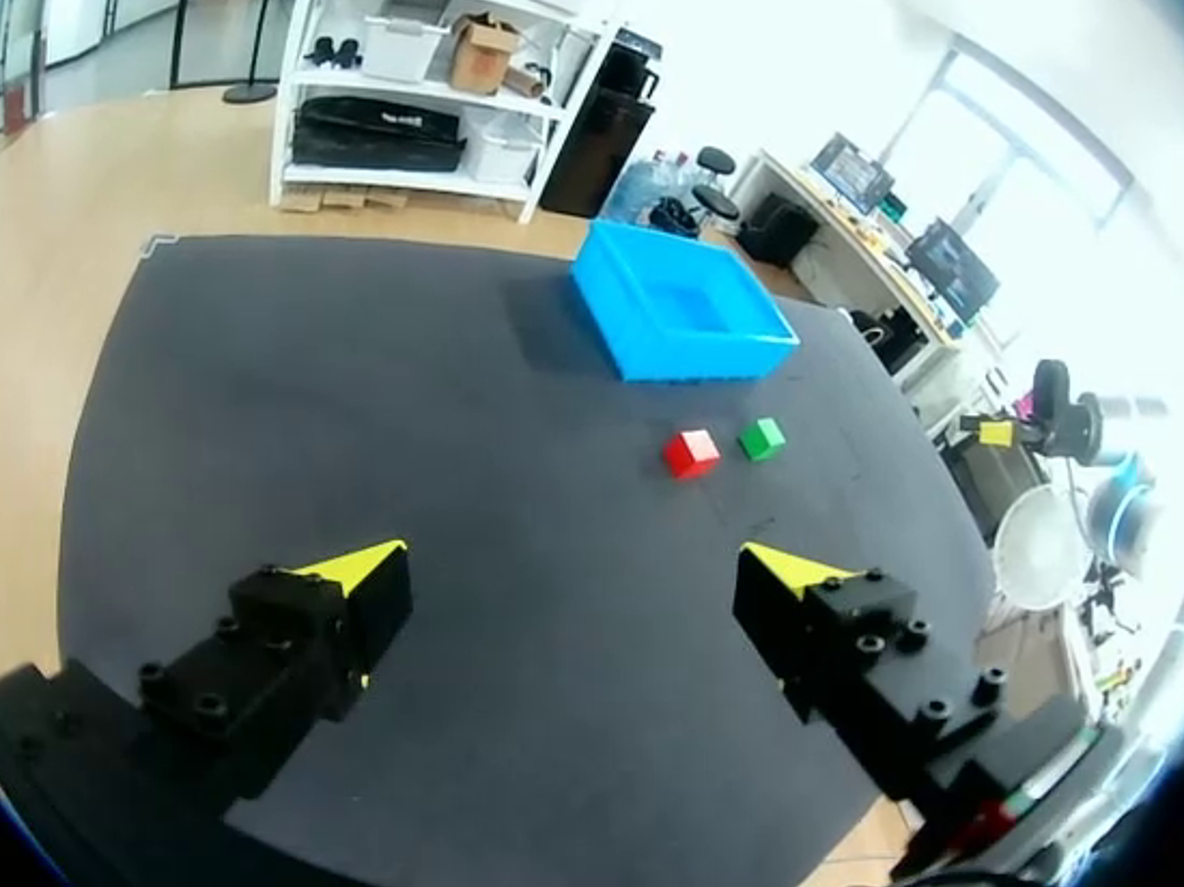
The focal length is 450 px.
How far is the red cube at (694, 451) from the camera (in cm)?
37.2
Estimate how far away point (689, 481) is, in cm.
36.7
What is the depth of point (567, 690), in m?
0.217
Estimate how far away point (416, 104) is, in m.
1.598
